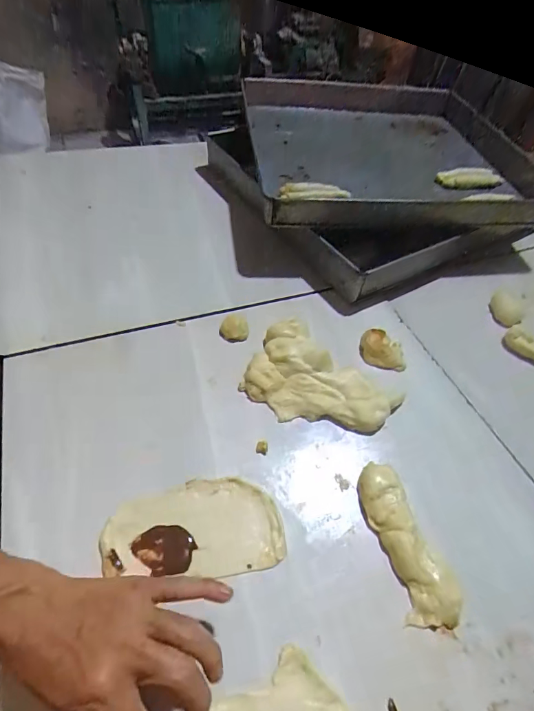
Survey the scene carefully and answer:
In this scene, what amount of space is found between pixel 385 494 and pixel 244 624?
16.5 cm

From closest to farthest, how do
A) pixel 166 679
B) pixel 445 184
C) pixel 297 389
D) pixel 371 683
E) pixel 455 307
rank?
pixel 166 679 → pixel 371 683 → pixel 297 389 → pixel 455 307 → pixel 445 184

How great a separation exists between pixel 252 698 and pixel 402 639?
0.414 feet

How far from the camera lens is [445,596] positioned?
0.331 m

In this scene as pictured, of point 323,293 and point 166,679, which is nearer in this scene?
point 166,679

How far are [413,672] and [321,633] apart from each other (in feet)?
0.248

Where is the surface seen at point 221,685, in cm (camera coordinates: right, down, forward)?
(-3.4, 24.3, 29.3)

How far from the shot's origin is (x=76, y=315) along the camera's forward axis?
2.391 feet

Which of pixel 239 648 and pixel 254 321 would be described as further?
pixel 254 321

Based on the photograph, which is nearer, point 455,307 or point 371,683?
point 371,683

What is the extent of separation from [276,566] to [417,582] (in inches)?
4.80

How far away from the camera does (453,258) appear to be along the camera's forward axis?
632mm

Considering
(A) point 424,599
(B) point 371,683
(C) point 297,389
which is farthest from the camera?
(C) point 297,389

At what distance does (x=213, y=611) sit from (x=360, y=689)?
0.405 feet

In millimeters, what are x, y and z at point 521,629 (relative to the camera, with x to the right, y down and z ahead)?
(214, 230, 334)

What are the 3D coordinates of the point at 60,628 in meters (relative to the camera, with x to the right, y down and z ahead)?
(-0.134, 0.177, 0.258)

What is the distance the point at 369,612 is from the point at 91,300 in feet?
2.071

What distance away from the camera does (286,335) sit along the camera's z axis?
19.19 inches

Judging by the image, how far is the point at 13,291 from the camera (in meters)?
0.682

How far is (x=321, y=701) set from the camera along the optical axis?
29.1cm

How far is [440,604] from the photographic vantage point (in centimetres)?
32.9

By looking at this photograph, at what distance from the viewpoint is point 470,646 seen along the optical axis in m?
0.322

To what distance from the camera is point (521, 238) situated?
2.290 feet
